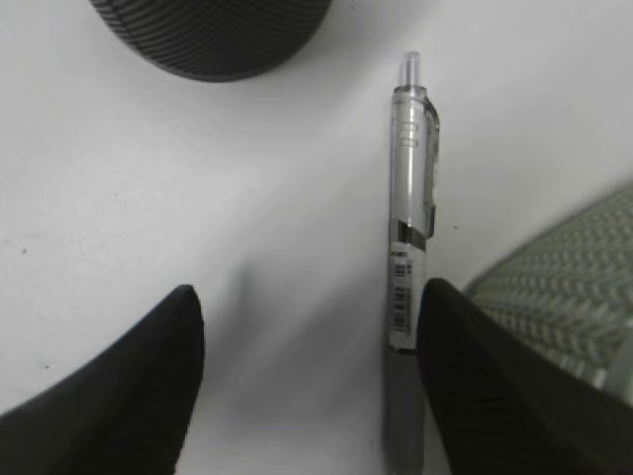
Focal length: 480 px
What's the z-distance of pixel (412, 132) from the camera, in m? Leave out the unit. 0.153
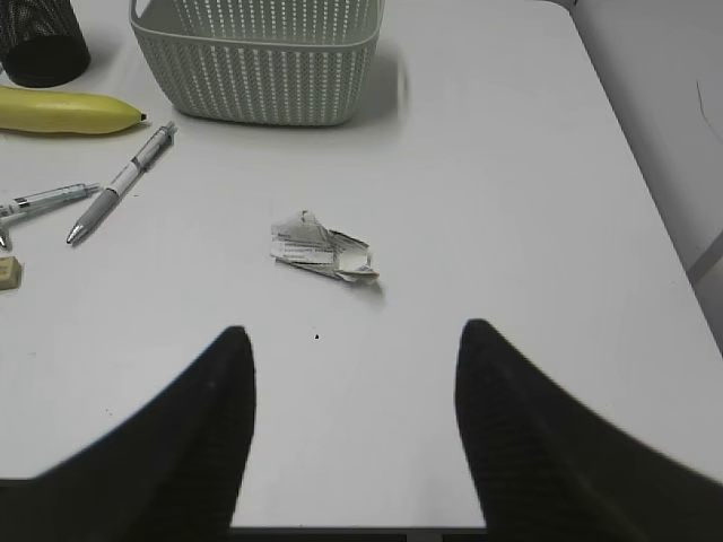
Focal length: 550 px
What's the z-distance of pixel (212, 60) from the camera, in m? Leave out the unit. 0.442
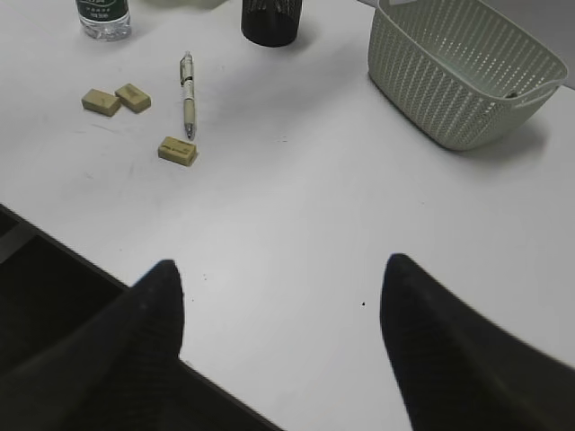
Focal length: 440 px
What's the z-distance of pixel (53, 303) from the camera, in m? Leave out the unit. 1.079
